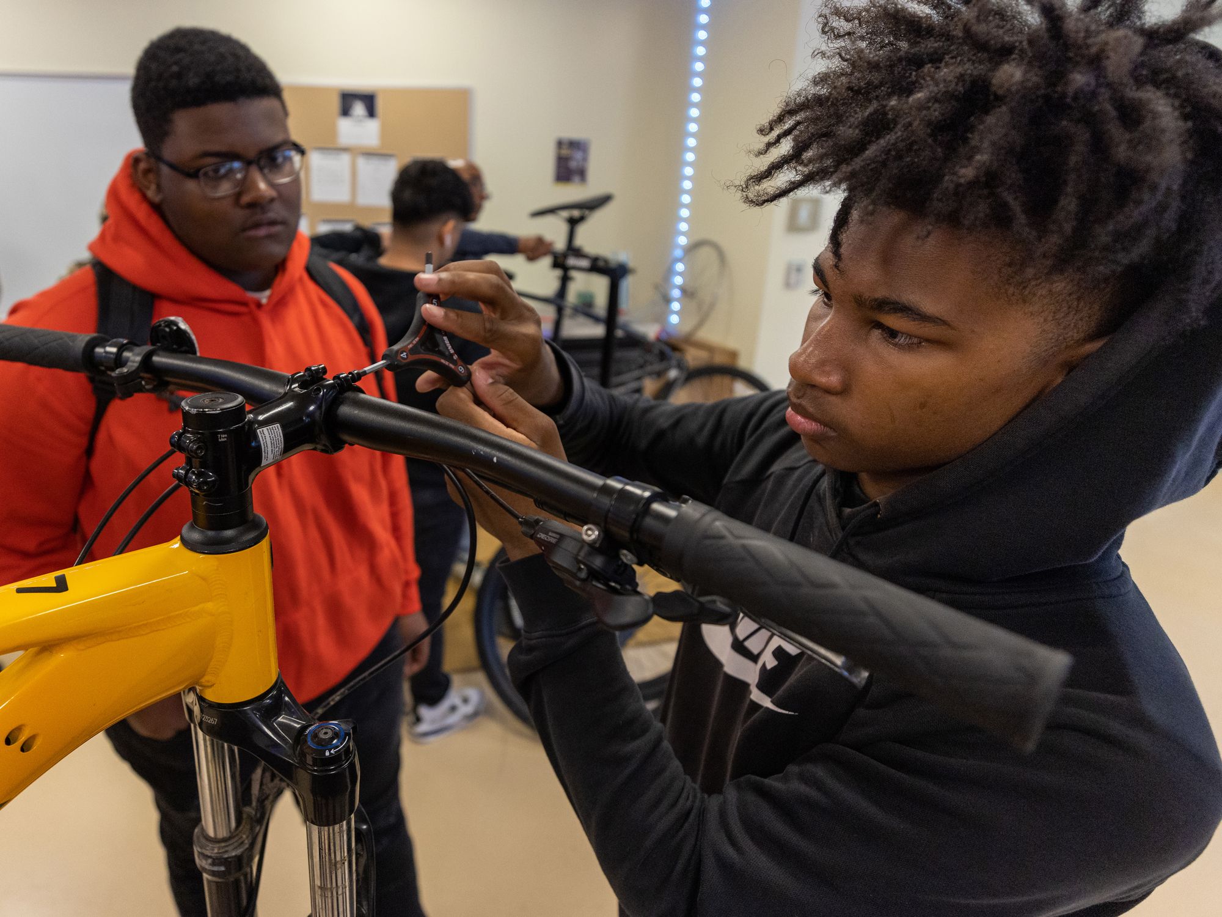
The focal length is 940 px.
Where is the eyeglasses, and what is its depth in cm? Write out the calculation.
Position in the image: (238, 169)
Edges: (153, 158), (300, 162)
Size in pixels = sqrt((300 - 153)^2 + (162 - 158)^2) = 147 px
Real size: about 11.8 cm
Distance from the camera = focal length * real size / size in pixels = 940 * 11.8 / 147 = 75.5 cm
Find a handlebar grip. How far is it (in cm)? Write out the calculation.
Position in the image: (871, 623)
Edges: (666, 532), (1051, 704)
Size in pixels = sqrt((1051 - 666)^2 + (704 - 532)^2) = 422 px
Real size: about 14.2 cm
Distance from the camera = focal length * real size / size in pixels = 940 * 14.2 / 422 = 31.6 cm
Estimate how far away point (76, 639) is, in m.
0.382
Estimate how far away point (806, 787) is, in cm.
45.4
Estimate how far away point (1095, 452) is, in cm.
43.5
